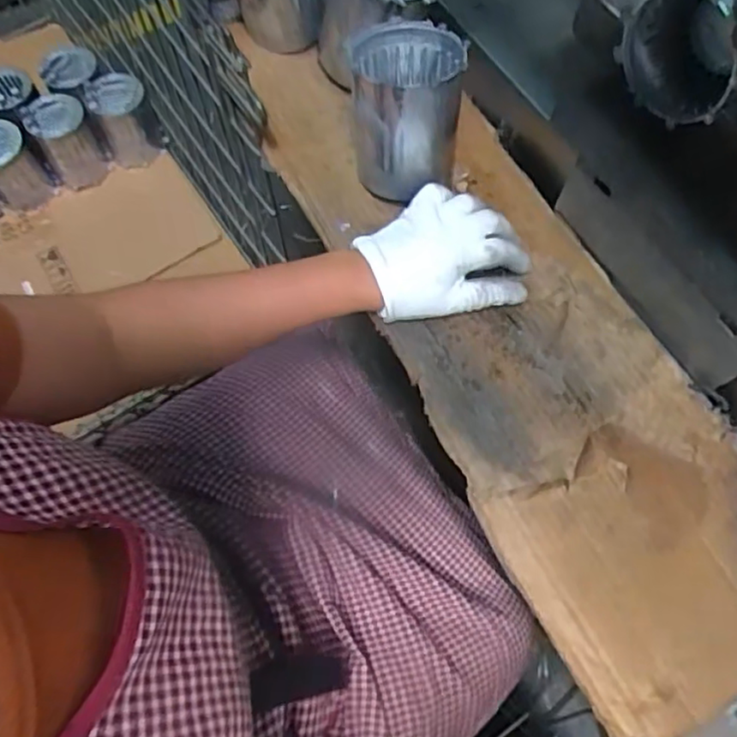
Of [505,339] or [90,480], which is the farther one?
[505,339]

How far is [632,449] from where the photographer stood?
0.495 m

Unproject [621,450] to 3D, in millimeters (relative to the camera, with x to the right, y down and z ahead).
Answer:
(198, 64, 494)

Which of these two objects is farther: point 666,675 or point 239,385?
point 239,385

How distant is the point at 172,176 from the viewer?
1075 millimetres

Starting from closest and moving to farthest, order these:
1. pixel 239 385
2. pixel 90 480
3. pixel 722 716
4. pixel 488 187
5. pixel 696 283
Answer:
1. pixel 90 480
2. pixel 722 716
3. pixel 696 283
4. pixel 488 187
5. pixel 239 385

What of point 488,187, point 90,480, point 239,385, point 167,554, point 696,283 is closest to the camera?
point 167,554

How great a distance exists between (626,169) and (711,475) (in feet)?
0.809

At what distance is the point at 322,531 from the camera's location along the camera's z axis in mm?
601

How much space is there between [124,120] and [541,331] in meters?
0.795

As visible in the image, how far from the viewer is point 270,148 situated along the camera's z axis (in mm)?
589

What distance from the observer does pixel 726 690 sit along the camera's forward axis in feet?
1.405

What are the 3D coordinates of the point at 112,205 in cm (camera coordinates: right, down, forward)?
(-43.9, -28.0, 108.3)

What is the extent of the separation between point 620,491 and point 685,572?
0.071m

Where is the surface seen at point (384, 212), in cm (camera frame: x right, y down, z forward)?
(1.4, -14.1, 57.1)

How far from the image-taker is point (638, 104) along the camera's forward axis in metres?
0.478

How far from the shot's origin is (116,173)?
3.435 ft

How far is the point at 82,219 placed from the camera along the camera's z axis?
1.101 m

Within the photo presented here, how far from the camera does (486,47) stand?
597 millimetres

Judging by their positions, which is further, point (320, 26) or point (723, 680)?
point (320, 26)

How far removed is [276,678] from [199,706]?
16.2 cm

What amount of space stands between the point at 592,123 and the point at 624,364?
0.196 metres

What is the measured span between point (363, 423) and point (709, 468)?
1.196 feet
